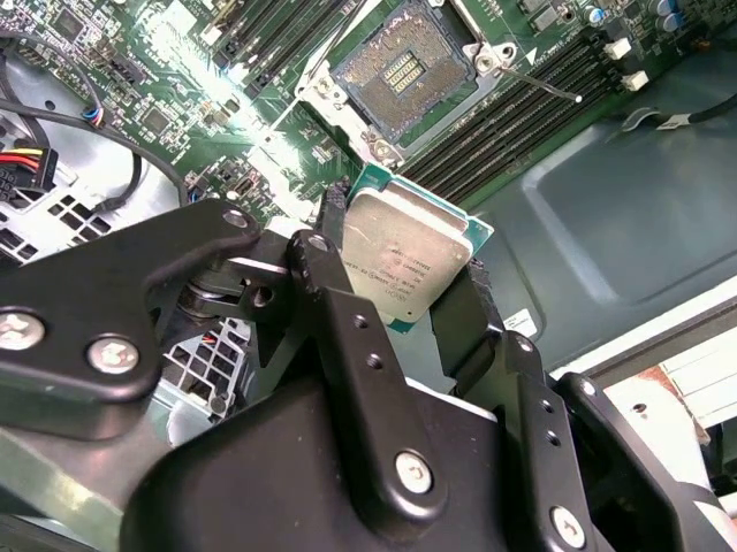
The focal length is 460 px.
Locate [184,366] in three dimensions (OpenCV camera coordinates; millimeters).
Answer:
(-114, 58, 285)

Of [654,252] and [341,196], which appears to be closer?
[341,196]

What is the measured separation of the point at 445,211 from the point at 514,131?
14.0 centimetres

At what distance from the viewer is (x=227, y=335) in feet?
1.085

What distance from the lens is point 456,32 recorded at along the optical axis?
22.9cm

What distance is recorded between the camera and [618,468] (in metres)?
0.096

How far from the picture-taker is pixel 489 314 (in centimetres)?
13.4

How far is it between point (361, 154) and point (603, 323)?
0.151 meters

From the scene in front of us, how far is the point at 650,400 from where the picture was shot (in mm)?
379

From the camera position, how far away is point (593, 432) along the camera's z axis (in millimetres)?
103

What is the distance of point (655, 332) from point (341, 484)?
127 mm

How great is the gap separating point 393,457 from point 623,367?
0.123 m

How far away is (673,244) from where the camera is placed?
17.4 cm

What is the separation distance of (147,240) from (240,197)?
8.09 inches

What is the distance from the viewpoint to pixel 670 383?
40.0 cm

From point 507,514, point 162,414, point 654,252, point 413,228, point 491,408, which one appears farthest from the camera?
point 162,414

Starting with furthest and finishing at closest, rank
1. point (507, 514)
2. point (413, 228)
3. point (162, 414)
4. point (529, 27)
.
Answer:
point (162, 414), point (529, 27), point (413, 228), point (507, 514)

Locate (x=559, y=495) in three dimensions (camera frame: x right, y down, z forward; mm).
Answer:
(31, 36, 73)

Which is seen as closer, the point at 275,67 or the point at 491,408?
the point at 491,408

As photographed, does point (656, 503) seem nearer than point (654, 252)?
Yes

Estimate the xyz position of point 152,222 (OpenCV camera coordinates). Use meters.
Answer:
(-0.043, -0.010, 0.090)

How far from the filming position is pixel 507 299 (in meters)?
0.213

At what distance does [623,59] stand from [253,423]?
24.7cm
